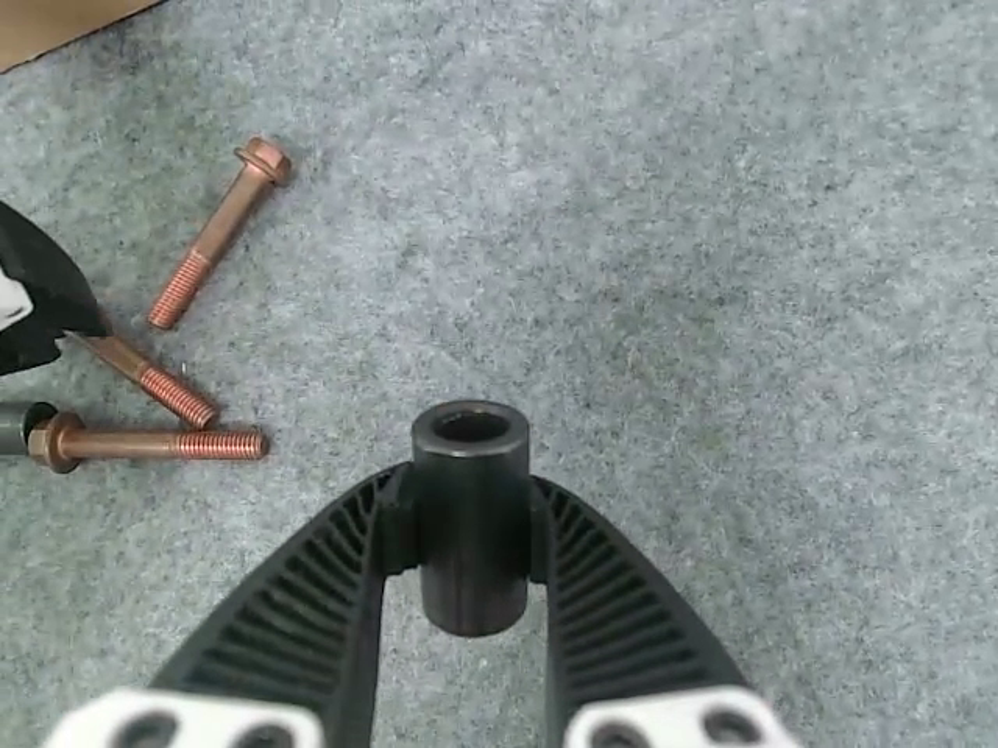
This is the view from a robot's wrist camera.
1. Check whether the width of the dark held sleeve located at (x=471, y=547) is under 0.04 m.
Yep
2. How long is the dark held sleeve located at (x=471, y=547) at its longest point?
About 0.042 m
3. How far does the dark held sleeve located at (x=471, y=547) lie from the point of view of this shot?
About 0.119 m
